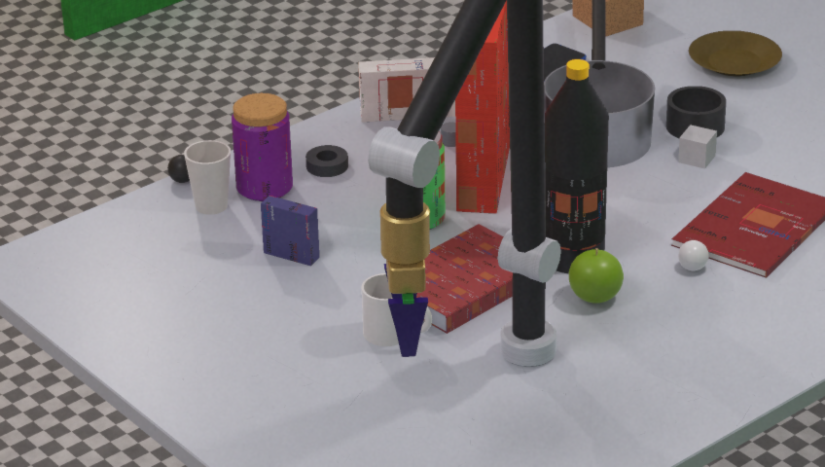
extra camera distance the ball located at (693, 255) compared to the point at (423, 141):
2.0ft.
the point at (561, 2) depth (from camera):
19.2ft.
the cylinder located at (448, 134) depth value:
11.9ft.
